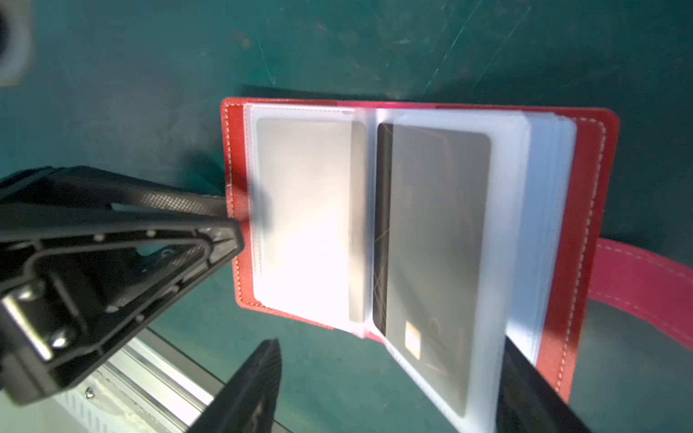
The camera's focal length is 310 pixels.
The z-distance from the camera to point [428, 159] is 92 millimetres.
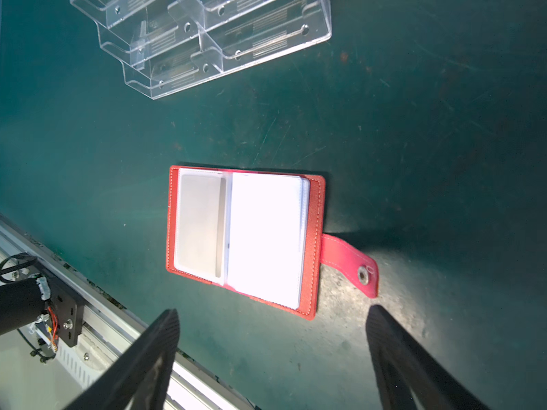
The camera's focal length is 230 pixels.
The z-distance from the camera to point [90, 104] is 299 millimetres.
